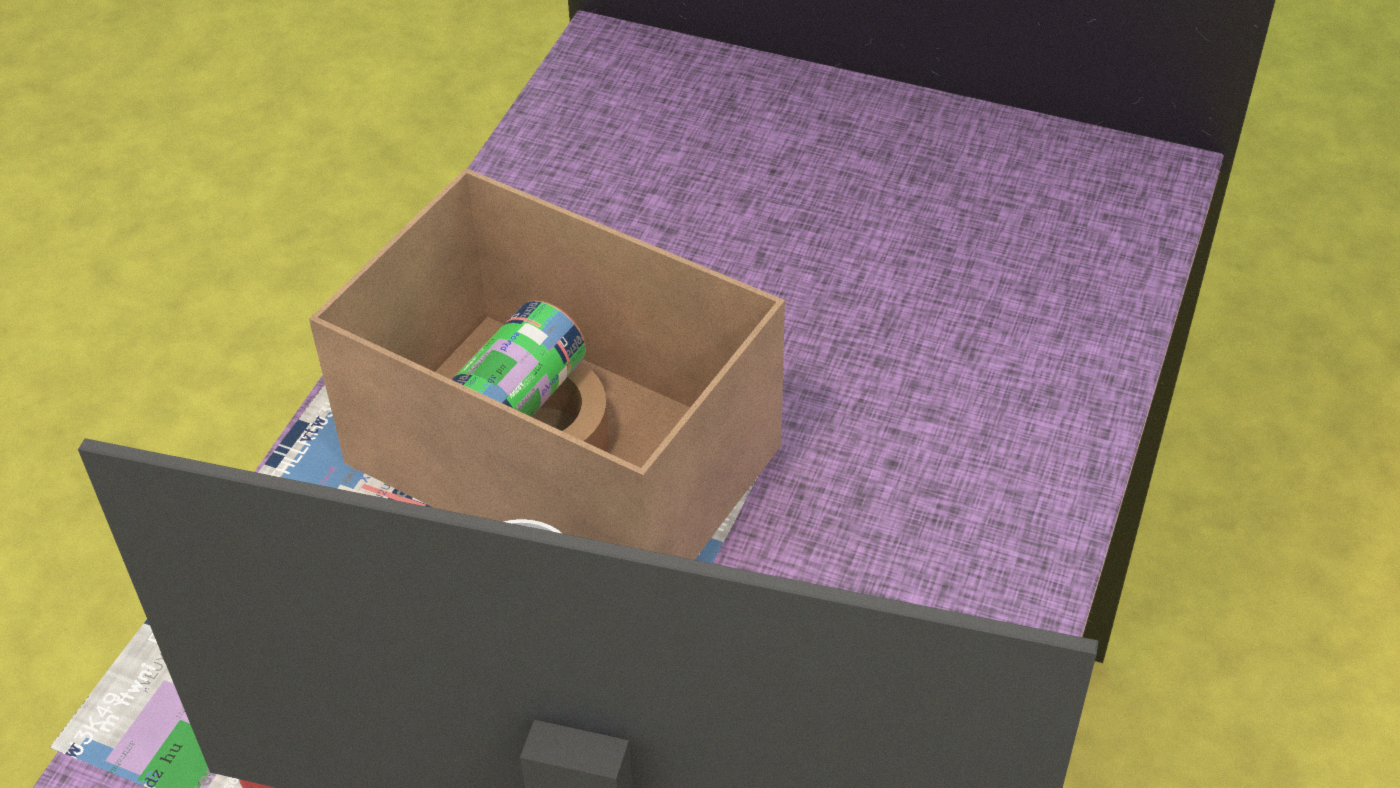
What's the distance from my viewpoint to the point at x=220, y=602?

1.03 meters

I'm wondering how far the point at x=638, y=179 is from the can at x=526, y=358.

0.37 meters

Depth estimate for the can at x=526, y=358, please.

1.45 meters

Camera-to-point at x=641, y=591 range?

0.92 meters

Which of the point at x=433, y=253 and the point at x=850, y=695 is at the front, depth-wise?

the point at x=850, y=695

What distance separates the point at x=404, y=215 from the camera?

3.00 meters

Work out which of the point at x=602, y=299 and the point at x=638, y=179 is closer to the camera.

the point at x=602, y=299

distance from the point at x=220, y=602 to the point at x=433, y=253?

0.54 meters

